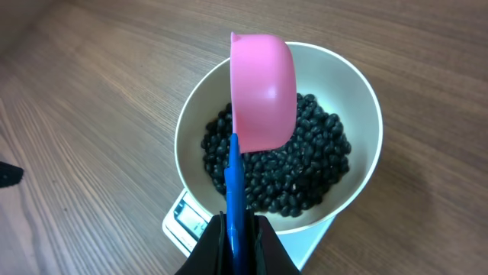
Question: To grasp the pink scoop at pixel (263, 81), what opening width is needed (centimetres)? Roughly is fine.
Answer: 3 centimetres

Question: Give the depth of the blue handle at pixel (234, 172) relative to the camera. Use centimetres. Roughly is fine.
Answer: 9 centimetres

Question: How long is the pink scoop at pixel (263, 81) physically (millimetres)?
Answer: 63 millimetres

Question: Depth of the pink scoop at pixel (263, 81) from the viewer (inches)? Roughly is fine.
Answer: 5 inches

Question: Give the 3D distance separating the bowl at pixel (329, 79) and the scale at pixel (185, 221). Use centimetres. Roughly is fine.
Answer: 21 centimetres

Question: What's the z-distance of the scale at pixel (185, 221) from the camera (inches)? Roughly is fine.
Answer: 11 inches

